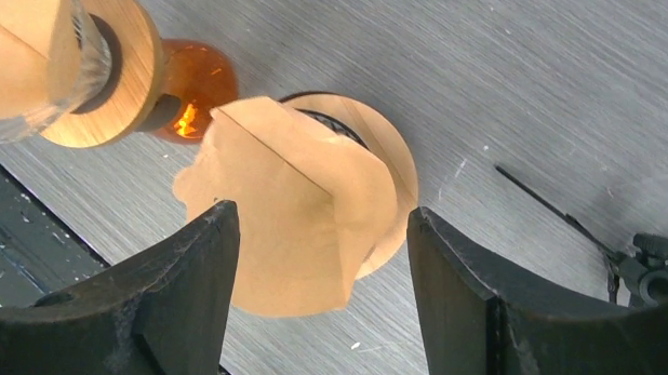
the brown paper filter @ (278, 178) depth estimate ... 25.9 centimetres.
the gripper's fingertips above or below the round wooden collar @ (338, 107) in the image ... Below.
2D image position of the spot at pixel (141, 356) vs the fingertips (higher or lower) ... Lower.
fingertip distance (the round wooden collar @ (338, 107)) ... 15.2 centimetres.
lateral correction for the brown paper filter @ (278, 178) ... Left.
